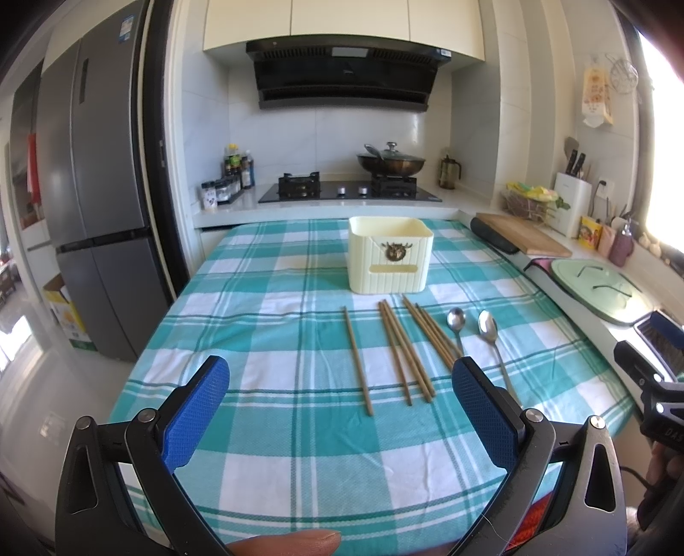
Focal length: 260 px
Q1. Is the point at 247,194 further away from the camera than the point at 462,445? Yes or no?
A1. Yes

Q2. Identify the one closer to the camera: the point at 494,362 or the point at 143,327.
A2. The point at 494,362

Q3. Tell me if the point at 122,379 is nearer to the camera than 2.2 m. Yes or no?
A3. Yes

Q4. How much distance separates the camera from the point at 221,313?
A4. 0.459 m

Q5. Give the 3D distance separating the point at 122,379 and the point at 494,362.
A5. 1.686 m

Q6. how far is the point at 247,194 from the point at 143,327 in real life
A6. 0.830 m

